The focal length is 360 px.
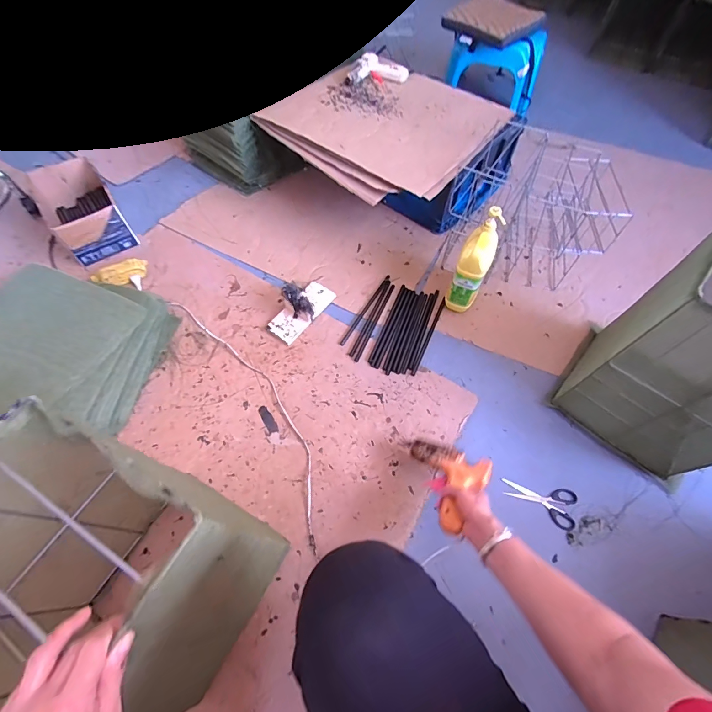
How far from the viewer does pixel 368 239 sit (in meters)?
1.119

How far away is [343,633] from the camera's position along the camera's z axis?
27.3 centimetres

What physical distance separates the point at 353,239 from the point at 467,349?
1.626 feet

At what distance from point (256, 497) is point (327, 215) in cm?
86.5

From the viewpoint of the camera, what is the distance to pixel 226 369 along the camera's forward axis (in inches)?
35.37

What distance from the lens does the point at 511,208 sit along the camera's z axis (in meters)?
1.103

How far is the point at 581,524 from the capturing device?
73.0 cm

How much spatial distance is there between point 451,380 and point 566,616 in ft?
1.769

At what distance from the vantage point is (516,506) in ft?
2.423

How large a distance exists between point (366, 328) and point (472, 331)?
277 mm

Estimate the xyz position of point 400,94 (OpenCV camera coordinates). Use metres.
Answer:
(0.139, -0.815, 1.133)

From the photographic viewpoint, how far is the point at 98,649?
0.947 feet

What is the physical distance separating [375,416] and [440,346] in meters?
0.255

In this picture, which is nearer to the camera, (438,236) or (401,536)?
(401,536)

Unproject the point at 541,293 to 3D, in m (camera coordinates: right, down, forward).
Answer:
(0.523, -0.176, 1.025)

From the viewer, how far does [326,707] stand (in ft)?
0.934

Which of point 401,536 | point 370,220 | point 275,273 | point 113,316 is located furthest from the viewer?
point 370,220

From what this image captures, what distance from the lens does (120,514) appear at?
2.204 ft

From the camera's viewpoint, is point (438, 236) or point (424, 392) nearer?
point (424, 392)

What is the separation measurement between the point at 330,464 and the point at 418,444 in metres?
0.196

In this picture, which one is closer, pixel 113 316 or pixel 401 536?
pixel 401 536

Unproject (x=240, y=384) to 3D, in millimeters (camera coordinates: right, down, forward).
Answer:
(-279, 69, 879)

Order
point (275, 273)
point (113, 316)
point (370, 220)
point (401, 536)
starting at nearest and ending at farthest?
point (401, 536) → point (113, 316) → point (275, 273) → point (370, 220)
